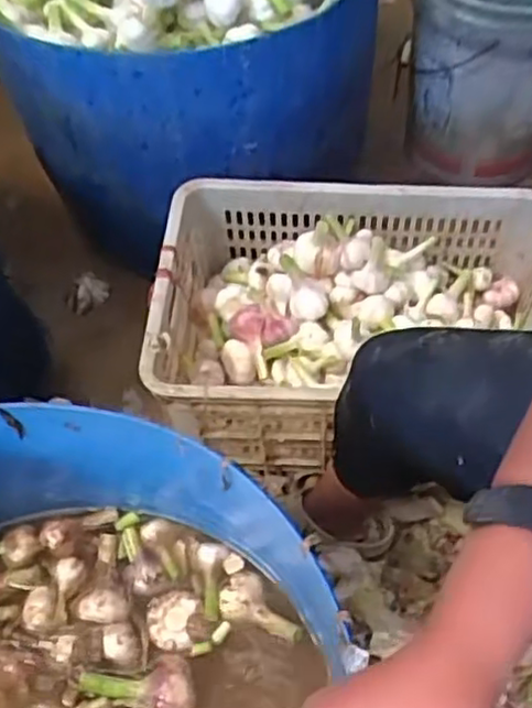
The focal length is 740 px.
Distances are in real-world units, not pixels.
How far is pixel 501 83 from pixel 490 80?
0.71 inches

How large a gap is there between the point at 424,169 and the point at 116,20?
0.63 meters

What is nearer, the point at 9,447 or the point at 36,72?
the point at 9,447

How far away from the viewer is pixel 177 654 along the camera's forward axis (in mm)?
783

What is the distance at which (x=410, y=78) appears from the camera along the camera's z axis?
4.609 ft

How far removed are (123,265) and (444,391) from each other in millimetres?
918

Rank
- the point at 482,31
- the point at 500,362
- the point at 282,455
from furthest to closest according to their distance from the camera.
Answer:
the point at 482,31 → the point at 282,455 → the point at 500,362

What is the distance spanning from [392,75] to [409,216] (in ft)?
1.38

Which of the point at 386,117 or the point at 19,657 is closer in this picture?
the point at 19,657

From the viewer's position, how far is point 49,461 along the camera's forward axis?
80.0 centimetres

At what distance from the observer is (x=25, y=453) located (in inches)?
30.46

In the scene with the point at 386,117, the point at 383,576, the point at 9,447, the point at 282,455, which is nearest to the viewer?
the point at 9,447

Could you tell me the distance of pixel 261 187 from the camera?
1.09m

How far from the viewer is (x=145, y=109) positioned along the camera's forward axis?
107.2cm

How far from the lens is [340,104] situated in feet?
3.82

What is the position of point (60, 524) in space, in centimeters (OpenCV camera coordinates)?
(-24.5, 20.5, 88.1)

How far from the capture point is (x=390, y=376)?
0.69 m

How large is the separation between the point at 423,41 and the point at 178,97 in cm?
43.8

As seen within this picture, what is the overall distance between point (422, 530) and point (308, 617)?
0.31m

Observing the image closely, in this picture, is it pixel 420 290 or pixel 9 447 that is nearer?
pixel 9 447

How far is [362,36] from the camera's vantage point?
3.494 ft

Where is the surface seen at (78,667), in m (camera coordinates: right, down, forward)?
(-0.203, 0.341, 0.781)

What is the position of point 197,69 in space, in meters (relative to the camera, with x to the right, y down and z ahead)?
(-0.085, -0.359, 0.999)
